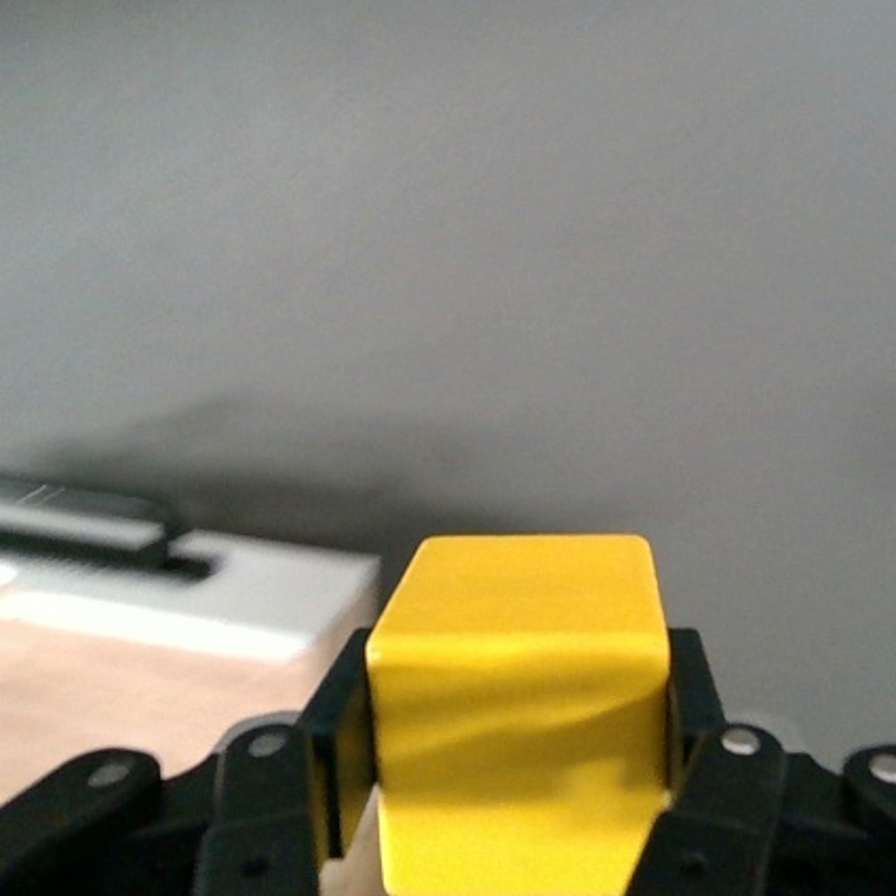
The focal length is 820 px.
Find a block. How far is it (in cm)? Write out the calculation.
Position in the image: (517, 648)
Edge pixels: (376, 715), (665, 715)
Span in pixels = 665 − 376 = 289 px
Actual span ≈ 4.7 cm
Depth = focal length × actual span ÷ span in pixels = 820 × 4.7 ÷ 289 = 13.3 cm
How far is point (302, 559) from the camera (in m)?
0.401
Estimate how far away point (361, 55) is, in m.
0.430
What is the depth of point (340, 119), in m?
0.440
